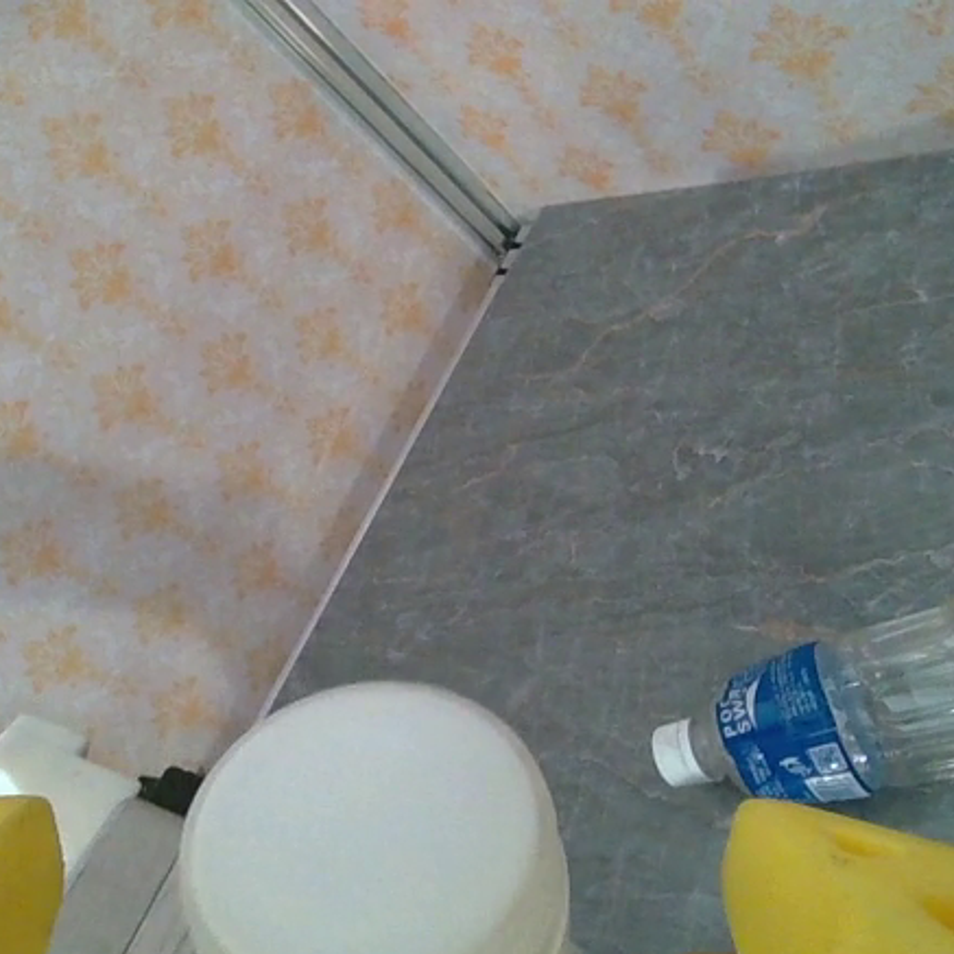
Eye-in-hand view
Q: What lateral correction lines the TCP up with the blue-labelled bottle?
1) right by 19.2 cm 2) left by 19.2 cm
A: 1) right by 19.2 cm
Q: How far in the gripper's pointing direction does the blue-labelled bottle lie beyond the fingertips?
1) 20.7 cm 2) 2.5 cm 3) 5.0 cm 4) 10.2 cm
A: 1) 20.7 cm
